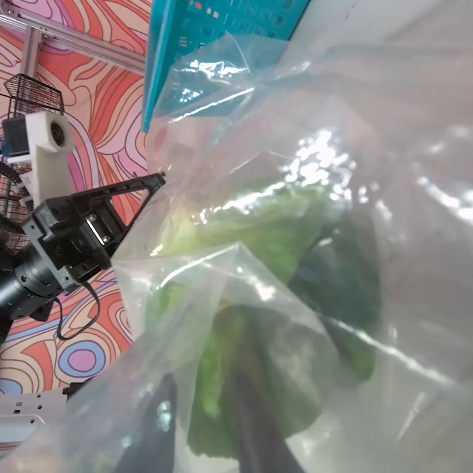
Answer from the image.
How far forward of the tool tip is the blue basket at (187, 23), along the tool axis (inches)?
6.5 in
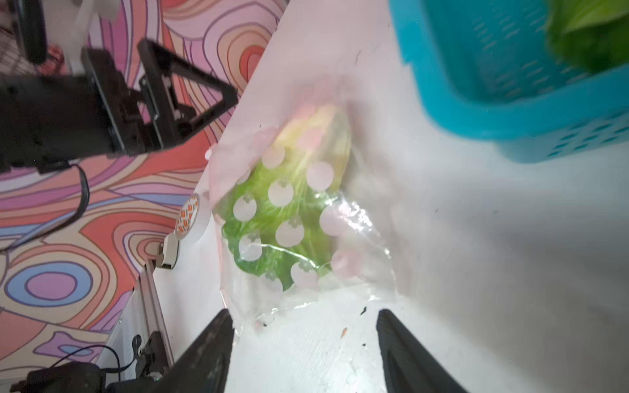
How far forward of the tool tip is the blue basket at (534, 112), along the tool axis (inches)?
0.8 in
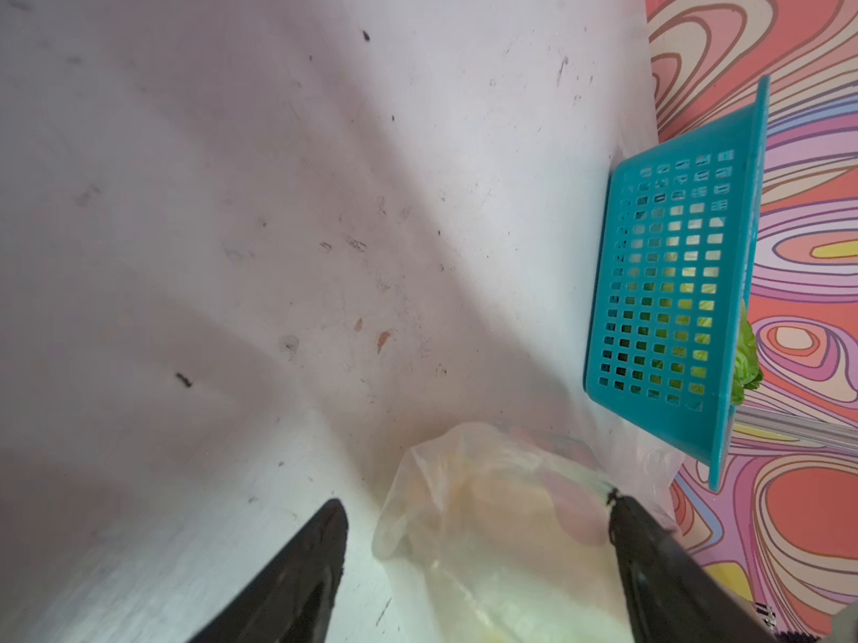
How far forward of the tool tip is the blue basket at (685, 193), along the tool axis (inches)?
8.1 in
